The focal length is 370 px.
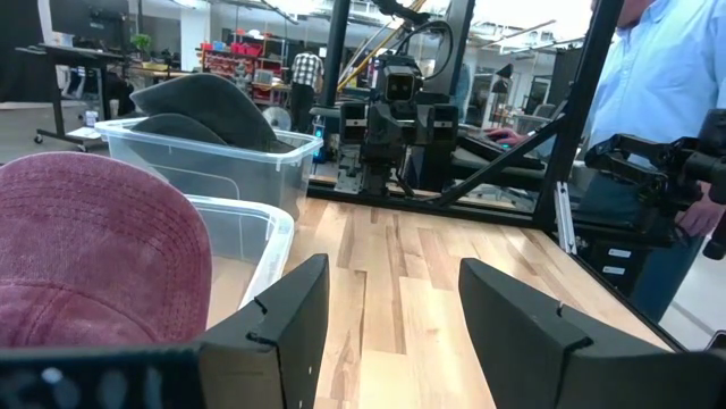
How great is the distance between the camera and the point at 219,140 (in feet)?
1.70

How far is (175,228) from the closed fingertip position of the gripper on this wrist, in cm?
18.2

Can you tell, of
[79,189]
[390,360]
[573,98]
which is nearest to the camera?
[79,189]

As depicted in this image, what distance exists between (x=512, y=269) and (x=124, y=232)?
0.64m

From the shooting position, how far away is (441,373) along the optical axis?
1.192ft

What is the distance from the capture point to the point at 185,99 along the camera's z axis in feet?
1.62

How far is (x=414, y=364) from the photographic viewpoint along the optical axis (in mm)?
372

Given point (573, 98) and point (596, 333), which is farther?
point (573, 98)

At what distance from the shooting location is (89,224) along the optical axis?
207 millimetres

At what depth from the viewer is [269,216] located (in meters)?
0.28

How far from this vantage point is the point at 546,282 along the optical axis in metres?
0.65

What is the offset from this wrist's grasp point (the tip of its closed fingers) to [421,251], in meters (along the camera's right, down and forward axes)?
(0.096, 0.064, 0.597)

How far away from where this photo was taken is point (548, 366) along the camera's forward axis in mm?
67

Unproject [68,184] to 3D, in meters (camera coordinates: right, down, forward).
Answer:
(-0.172, -0.014, 0.210)

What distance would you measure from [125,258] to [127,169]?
5.4cm

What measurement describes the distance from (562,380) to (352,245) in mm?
625

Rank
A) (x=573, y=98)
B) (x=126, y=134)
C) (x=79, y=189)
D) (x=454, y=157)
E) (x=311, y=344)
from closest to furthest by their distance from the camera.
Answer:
1. (x=311, y=344)
2. (x=79, y=189)
3. (x=126, y=134)
4. (x=573, y=98)
5. (x=454, y=157)

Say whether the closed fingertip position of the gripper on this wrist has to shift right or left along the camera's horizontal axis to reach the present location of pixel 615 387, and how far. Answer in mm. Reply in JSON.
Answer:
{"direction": "right", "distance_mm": 26}

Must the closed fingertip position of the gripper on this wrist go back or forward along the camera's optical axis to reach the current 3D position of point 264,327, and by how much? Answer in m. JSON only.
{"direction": "back", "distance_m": 0.047}

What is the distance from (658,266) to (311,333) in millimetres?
1295

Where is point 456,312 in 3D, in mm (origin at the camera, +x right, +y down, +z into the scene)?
(125, 144, 506)

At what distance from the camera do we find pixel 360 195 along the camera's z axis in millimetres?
957

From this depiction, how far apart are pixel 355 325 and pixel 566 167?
0.75 meters

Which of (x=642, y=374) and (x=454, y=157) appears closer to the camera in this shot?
(x=642, y=374)

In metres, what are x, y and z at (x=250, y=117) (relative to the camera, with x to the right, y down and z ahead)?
(-0.167, -0.130, 0.527)

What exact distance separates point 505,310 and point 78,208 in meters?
0.23

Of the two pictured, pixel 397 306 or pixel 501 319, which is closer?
pixel 501 319
